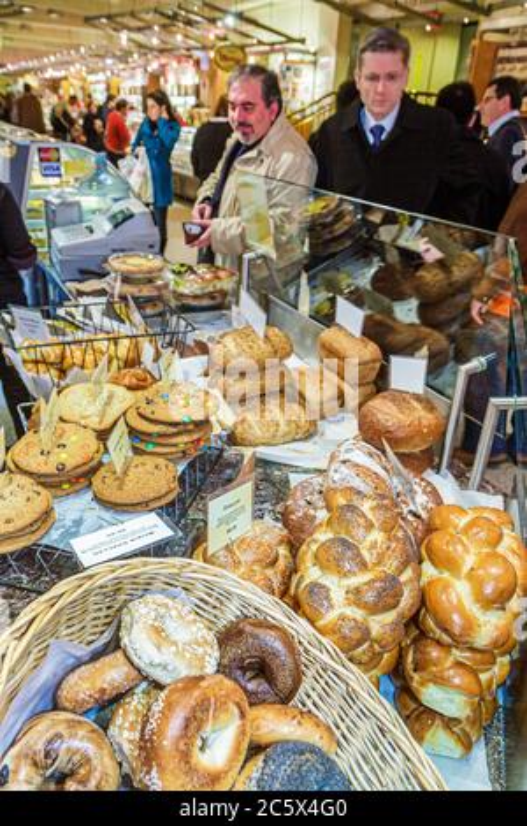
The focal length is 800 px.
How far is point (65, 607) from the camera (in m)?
0.936
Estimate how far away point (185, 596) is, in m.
0.986
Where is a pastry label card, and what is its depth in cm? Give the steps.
Location: (120, 540)
Opposite edges: (76, 554), (167, 526)
Apparent size = √((167 − 76)² + (554 − 526)²) = 95 px
Real size ≈ 13.3 cm
Distance = focal length × real size ÷ apparent size = 800 × 13.3 ÷ 95 = 112.0 cm
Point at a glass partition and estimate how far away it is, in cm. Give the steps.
Location: (392, 285)
Opposite edges: (238, 187), (519, 387)
Apparent size = √((519 − 238)² + (387 − 187)²) = 345 px
Real size ≈ 70.1 cm
Distance = focal length × real size ÷ apparent size = 800 × 70.1 ÷ 345 = 162.6 cm
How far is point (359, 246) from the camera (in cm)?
174.0
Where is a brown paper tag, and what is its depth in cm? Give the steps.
Location: (50, 420)
Opposite edges: (44, 449), (55, 389)
Apparent size = √((55 − 44)² + (449 − 389)²) = 61 px
Real size ≈ 9.4 cm
Distance = focal length × real size ÷ apparent size = 800 × 9.4 ÷ 61 = 123.3 cm
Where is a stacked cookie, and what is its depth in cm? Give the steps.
Location: (58, 459)
Opposite edges: (7, 461), (101, 457)
Apparent size = √((101 − 7)² + (461 − 457)²) = 94 px
Real size ≈ 14.5 cm
Distance = focal length × real size ÷ apparent size = 800 × 14.5 ÷ 94 = 123.4 cm
